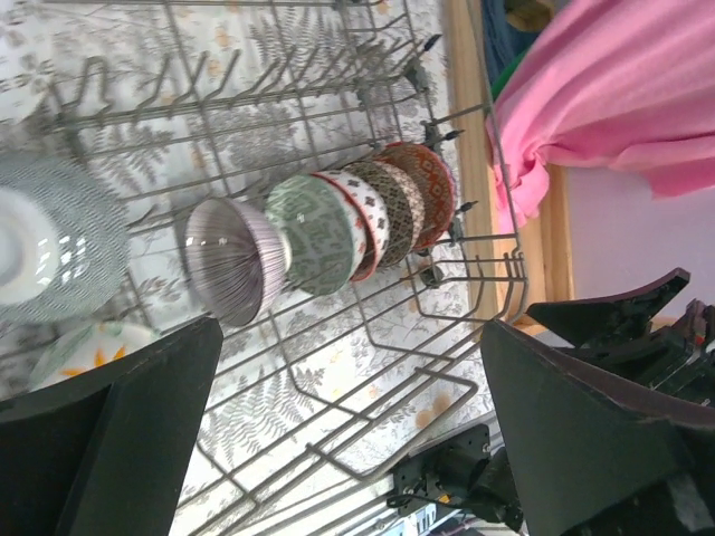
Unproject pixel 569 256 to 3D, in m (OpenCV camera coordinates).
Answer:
(0.375, -0.031, 0.775)

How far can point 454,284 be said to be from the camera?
65.8cm

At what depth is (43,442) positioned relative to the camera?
0.07 m

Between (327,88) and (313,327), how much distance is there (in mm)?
288

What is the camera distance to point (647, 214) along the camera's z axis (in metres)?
0.68

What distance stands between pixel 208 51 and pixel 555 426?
47.0cm

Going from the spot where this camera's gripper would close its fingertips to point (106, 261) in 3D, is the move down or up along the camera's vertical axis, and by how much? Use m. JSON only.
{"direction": "up", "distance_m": 0.026}

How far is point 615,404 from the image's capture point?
79mm

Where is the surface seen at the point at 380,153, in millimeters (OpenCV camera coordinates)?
(22, -132, 475)

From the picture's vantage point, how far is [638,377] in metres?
0.27

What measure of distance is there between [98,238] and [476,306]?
541mm

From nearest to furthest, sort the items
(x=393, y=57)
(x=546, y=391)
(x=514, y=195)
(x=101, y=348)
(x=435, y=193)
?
(x=546, y=391) < (x=101, y=348) < (x=435, y=193) < (x=393, y=57) < (x=514, y=195)

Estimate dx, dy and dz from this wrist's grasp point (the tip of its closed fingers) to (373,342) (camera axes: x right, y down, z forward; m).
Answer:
(0.021, 0.070, 0.410)

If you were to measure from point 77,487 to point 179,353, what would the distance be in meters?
0.04

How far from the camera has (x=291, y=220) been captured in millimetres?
450

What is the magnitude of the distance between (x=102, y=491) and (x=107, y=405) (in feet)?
0.05

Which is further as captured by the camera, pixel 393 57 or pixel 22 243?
pixel 393 57

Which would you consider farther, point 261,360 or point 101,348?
point 261,360

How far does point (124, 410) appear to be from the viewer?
3.54 inches

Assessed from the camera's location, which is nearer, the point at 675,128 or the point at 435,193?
the point at 435,193

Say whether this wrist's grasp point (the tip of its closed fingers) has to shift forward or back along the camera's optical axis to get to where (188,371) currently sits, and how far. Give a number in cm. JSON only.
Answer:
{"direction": "back", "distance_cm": 2.6}

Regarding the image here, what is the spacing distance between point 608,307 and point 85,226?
381 mm

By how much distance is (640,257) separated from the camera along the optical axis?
0.69 metres

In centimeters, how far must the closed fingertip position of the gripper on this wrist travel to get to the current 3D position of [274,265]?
20.7

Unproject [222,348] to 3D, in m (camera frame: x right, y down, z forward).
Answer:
(-0.140, 0.076, 0.439)

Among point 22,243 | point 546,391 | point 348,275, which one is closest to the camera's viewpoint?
point 546,391

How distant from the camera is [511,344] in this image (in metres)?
0.12
